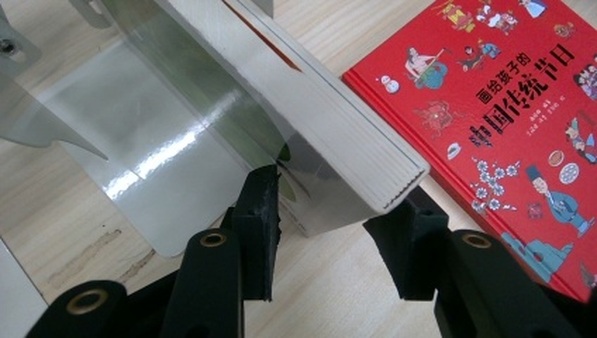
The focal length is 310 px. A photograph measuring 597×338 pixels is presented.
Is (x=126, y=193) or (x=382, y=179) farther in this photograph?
(x=126, y=193)

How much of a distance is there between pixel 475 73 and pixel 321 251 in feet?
0.53

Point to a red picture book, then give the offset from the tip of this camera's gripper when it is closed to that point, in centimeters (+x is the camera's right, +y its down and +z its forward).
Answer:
(507, 106), offset (13.2, -5.0, 9.2)

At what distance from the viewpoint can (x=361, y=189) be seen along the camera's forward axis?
71 millimetres

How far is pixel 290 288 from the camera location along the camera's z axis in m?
0.18

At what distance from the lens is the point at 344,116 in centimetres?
7.6

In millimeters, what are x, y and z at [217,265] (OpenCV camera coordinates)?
(-16, 19, 61)

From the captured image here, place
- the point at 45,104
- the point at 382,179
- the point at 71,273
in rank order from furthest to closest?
the point at 45,104, the point at 71,273, the point at 382,179

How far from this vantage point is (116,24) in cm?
19.6

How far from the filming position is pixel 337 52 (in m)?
0.22

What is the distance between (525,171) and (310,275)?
0.501ft

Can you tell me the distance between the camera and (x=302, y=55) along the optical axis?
0.08 meters

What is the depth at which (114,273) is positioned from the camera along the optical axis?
0.17 metres

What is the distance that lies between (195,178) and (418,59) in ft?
0.55

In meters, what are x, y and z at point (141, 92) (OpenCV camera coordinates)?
(-0.103, -0.050, 0.199)

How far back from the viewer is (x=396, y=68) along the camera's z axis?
20.7 centimetres

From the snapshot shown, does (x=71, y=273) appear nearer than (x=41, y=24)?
Yes

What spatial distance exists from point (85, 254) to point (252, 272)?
15.1cm

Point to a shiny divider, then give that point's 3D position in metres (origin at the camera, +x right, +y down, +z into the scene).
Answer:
[162,141], at (-0.086, -0.018, 0.192)
